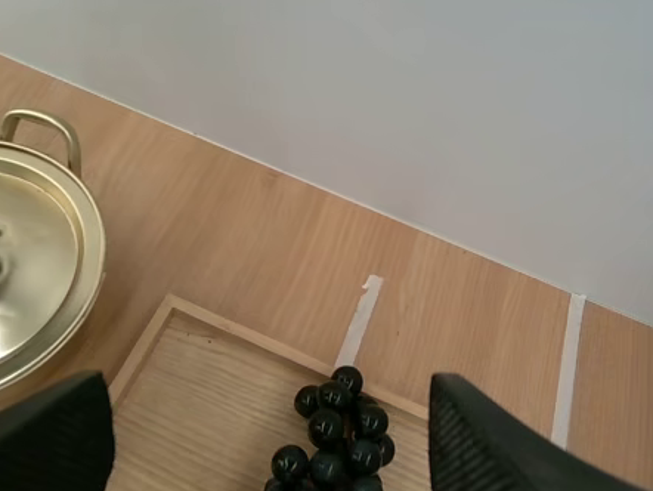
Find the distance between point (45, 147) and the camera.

45.8 cm

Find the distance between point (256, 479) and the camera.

35.3 cm

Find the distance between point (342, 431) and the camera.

32.5 cm

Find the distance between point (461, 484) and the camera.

9.3 cm

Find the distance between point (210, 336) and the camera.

39.4 cm

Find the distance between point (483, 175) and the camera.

40.6 cm

